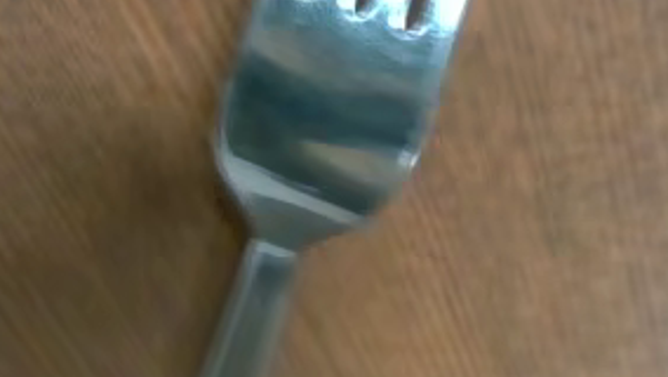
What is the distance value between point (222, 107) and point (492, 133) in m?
0.041

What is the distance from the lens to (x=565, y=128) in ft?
0.373

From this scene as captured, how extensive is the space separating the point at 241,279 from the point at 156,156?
25mm

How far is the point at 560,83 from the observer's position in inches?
4.37

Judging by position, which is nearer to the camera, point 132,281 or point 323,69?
point 323,69

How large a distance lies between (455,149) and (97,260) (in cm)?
6.4

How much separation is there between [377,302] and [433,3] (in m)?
0.052

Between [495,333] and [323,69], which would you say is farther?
[495,333]

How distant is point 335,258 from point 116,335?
4.4 cm

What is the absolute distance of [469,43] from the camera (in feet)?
0.361

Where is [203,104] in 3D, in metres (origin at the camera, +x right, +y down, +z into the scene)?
(-0.020, -0.013, 0.119)

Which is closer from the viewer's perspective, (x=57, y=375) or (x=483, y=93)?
(x=483, y=93)

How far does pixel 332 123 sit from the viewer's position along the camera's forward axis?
114 mm

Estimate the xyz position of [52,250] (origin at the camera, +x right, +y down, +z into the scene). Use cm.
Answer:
(-4.8, 1.1, 13.4)

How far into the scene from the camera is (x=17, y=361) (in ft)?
0.480

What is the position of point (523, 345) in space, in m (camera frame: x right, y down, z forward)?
(0.034, 0.028, 0.132)

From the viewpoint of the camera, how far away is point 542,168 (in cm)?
11.7

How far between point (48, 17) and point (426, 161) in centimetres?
6.0

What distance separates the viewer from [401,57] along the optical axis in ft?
0.361

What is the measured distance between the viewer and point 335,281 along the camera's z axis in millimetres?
131

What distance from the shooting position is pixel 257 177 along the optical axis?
0.117 metres
